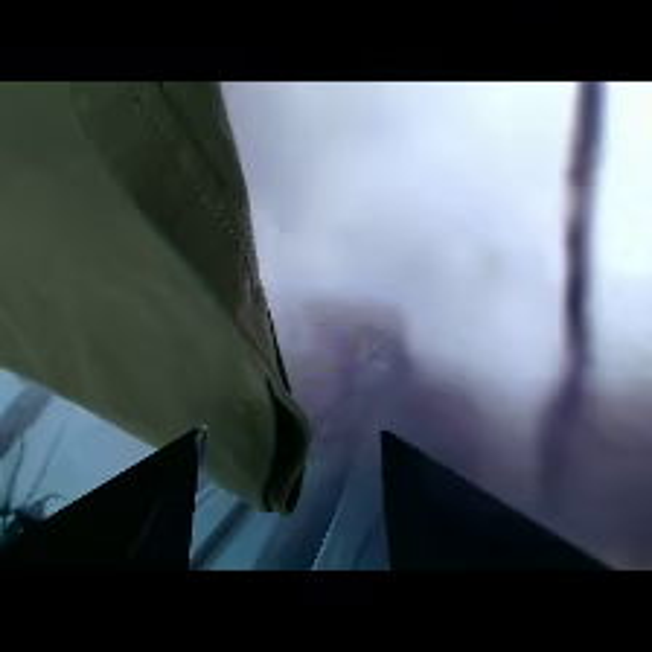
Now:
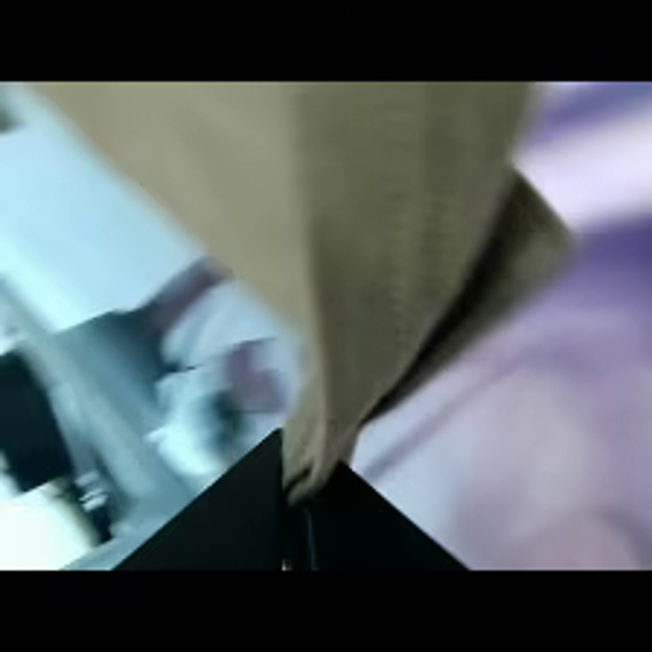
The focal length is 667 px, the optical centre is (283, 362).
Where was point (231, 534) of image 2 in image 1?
on the gripper
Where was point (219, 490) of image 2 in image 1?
on the gripper
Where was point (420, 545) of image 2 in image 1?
on the gripper
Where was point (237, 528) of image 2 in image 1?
on the gripper
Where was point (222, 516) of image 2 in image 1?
on the gripper
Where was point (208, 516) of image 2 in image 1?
on the gripper
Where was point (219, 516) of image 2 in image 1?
on the gripper
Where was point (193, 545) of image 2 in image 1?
on the gripper
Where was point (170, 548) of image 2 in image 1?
on the gripper
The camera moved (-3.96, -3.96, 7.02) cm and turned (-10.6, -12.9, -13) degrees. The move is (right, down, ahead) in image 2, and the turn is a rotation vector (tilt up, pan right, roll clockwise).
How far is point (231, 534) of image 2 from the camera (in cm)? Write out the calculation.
In image 1: it moves with the camera, so can't triangulate
Depth ~ 11.0 cm
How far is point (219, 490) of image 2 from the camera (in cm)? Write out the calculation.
In image 1: it moves with the camera, so can't triangulate
Depth ~ 12.8 cm
